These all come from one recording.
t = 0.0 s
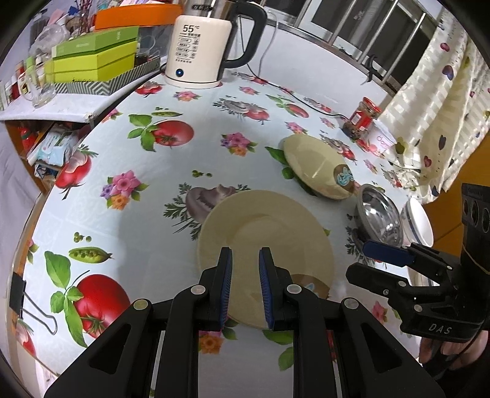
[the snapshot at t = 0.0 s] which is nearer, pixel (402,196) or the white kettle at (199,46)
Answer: the white kettle at (199,46)
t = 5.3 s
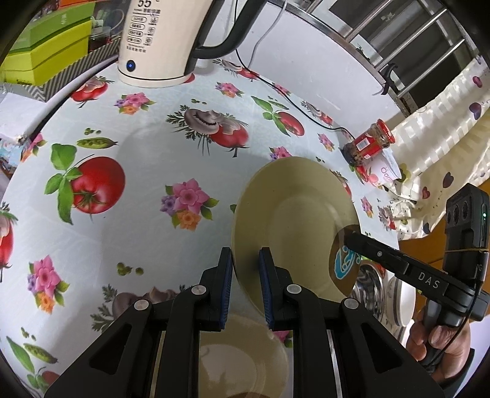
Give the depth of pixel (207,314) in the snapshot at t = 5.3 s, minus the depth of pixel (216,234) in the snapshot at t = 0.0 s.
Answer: -11.9 cm
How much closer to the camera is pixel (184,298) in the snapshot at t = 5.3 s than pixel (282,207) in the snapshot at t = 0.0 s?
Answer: 14.9 cm
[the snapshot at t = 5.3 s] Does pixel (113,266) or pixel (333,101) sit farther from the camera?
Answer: pixel (333,101)
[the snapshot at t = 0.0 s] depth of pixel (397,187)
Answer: about 43.1 cm
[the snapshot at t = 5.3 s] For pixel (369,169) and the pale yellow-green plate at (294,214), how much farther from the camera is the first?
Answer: about 26.2 cm
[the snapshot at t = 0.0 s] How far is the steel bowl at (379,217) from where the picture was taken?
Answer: about 29.6 cm
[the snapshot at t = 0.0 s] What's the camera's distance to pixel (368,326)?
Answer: about 4.9 cm
